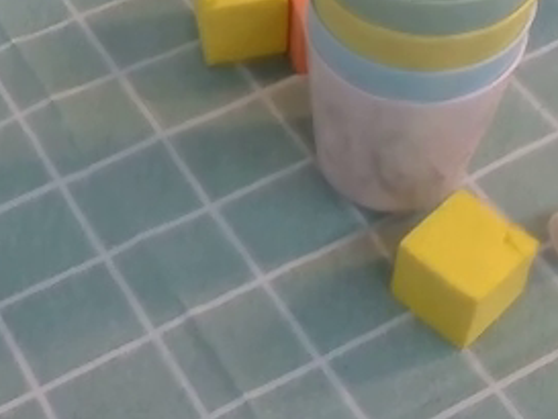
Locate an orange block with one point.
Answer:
[299, 13]

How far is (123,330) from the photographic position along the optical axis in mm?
453

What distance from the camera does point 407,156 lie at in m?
0.440

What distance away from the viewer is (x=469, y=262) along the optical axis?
1.422 ft

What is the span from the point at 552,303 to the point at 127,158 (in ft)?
0.568

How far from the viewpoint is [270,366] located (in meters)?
0.447

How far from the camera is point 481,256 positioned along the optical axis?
43.5 cm

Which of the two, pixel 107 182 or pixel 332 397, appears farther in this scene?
pixel 107 182

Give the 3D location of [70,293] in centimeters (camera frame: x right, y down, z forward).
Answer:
(-7.8, 3.1, 46.1)

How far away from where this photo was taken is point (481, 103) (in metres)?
0.415

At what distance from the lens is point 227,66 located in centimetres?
52.8

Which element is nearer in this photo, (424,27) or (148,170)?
(424,27)

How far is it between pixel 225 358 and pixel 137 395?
0.113 ft

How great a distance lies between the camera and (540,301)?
46.8 cm

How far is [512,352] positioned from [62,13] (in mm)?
243

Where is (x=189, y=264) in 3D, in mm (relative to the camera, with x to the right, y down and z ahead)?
(-34, 21, 470)

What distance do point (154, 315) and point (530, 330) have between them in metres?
0.137

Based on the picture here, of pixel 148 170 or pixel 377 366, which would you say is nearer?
pixel 377 366
